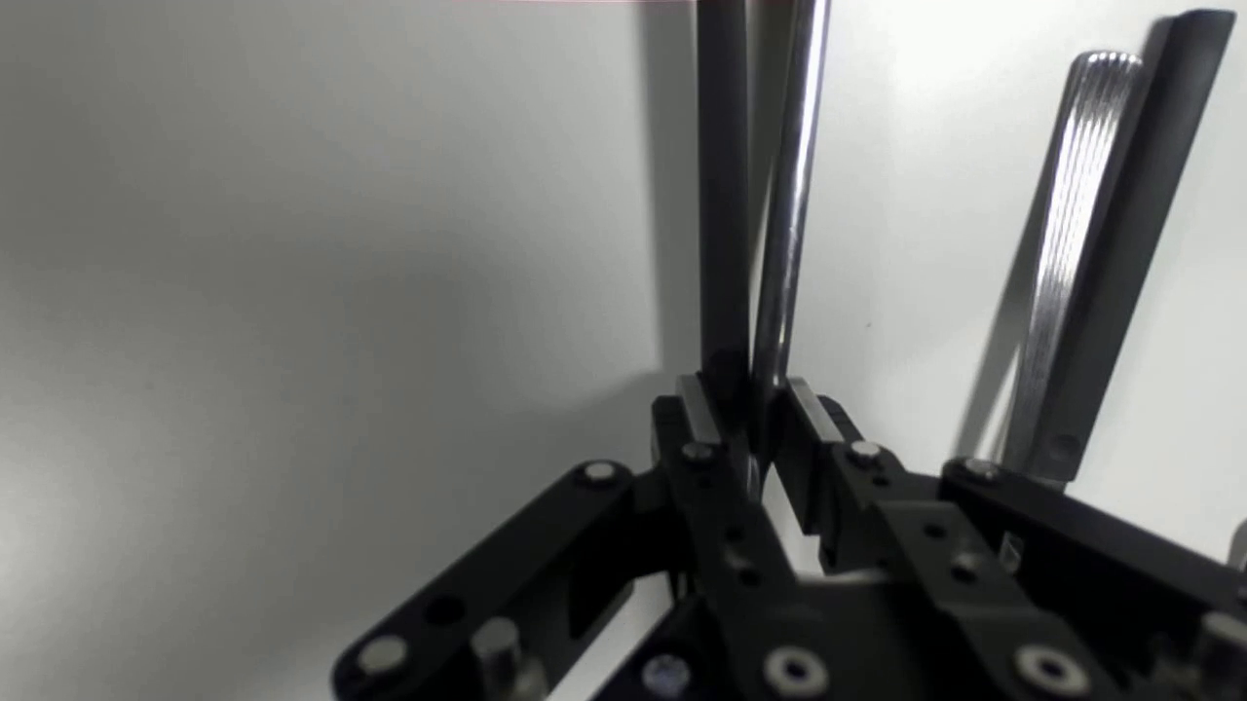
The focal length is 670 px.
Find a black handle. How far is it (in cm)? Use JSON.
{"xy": [724, 196], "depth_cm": 15.4}
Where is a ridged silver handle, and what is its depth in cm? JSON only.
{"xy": [1057, 224], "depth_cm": 16.3}
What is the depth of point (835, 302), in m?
0.17
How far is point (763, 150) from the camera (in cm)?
15.8
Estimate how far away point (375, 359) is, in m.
0.17
